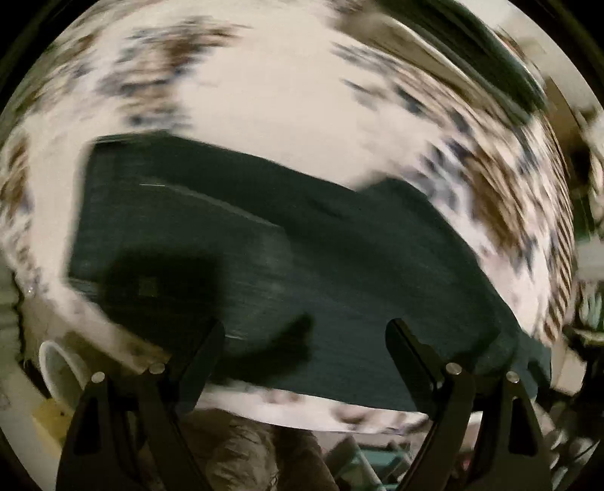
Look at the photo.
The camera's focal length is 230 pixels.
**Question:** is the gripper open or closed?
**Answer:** it's open, with a wide gap between its fingers.

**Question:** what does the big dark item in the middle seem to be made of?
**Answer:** fabric, maybe denim

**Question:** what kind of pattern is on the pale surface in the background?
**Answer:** it has a leafy, floral-looking print in brown and blue-grey.

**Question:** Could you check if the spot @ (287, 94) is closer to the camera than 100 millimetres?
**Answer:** nope

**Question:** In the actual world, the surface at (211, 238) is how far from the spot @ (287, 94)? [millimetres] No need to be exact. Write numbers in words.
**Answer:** one hundred forty-seven millimetres

